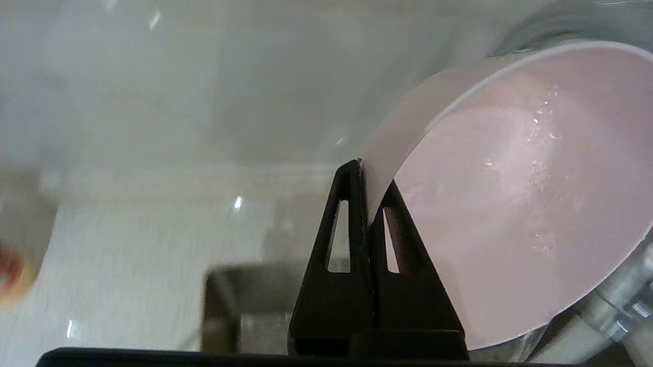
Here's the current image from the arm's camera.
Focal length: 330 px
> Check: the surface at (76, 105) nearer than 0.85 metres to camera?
yes
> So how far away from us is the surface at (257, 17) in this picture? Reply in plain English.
It's 0.323 metres away.
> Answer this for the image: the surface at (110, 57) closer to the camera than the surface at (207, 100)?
yes
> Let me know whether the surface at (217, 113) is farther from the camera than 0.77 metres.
no
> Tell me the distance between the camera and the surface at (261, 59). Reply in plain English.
Maybe 0.356 metres.
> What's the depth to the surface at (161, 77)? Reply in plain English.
0.352 metres or so.
